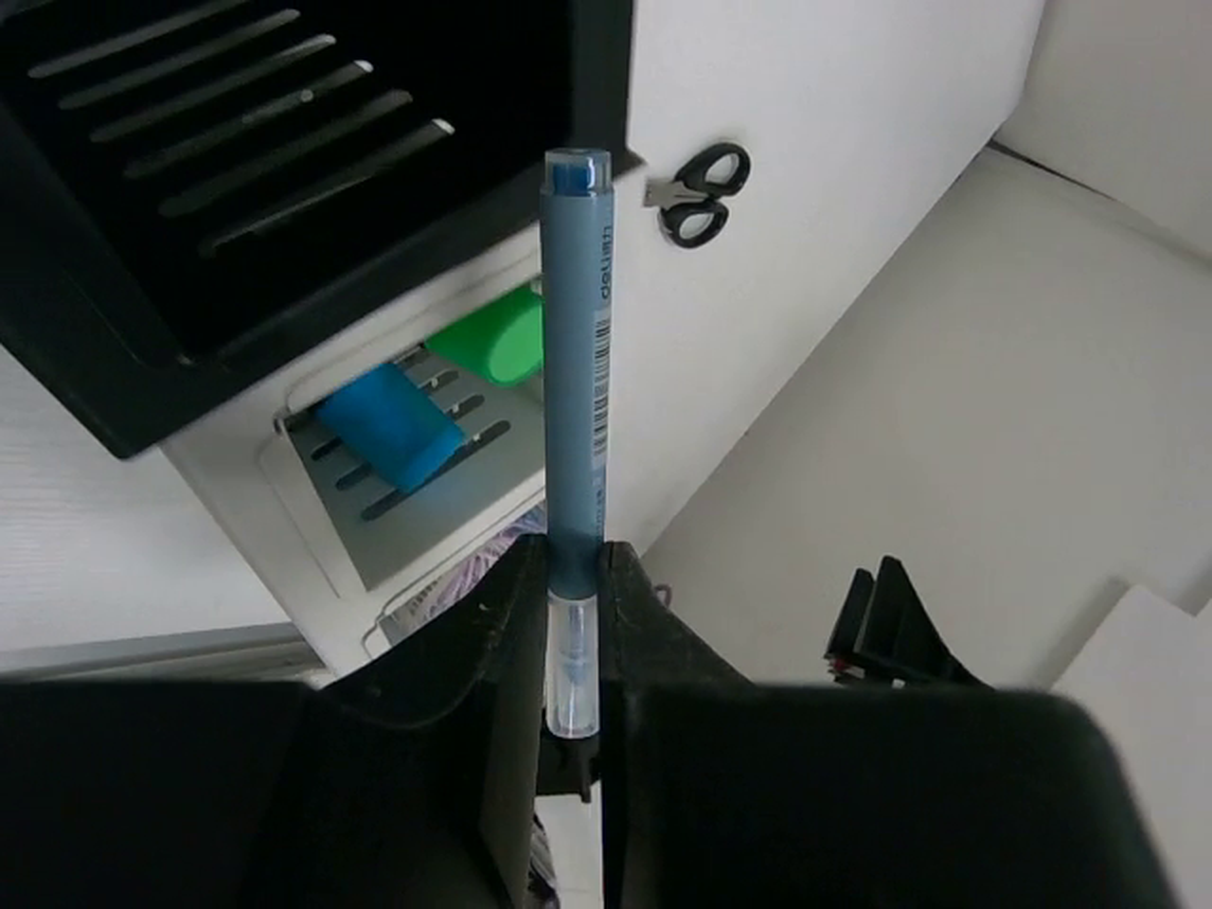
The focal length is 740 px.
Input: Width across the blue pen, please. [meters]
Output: 0.011 m.
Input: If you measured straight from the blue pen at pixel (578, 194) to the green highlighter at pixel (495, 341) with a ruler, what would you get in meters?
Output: 0.062 m.
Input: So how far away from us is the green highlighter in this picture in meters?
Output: 0.166 m.
